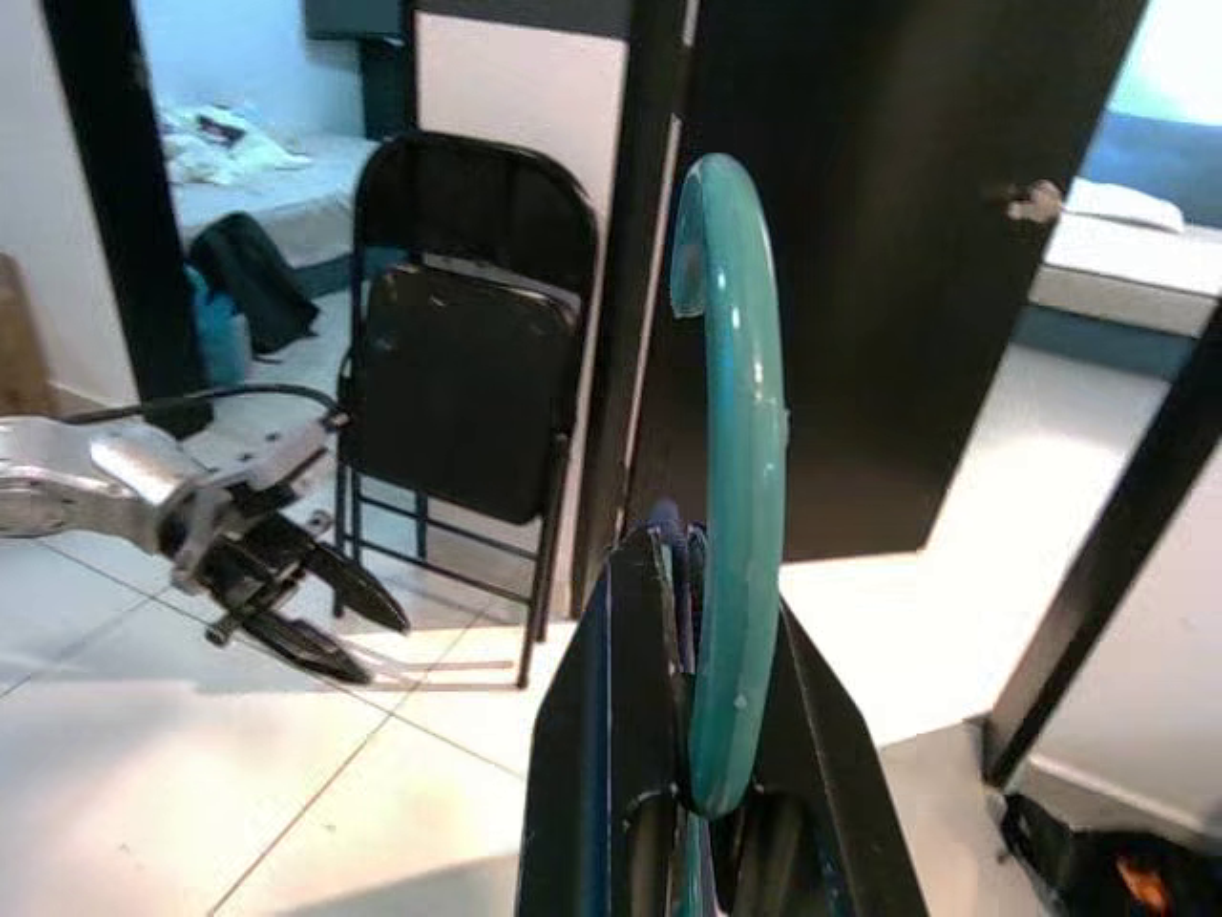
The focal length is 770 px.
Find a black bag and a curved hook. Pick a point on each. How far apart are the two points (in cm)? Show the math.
Black bag: at (1165, 874), depth ≈ 100.7 cm
Curved hook: at (722, 253), depth ≈ 6.7 cm
Difference across the image ≈ 93.8 cm
Depth difference = 100.7 − 6.7 = 94.0 cm
Distance = √(difference across the image² + depth difference²) = √(93.8² + 94.0²) = 132.8 cm
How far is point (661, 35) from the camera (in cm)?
100.5
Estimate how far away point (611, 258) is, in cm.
113.4
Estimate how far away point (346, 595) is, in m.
0.462
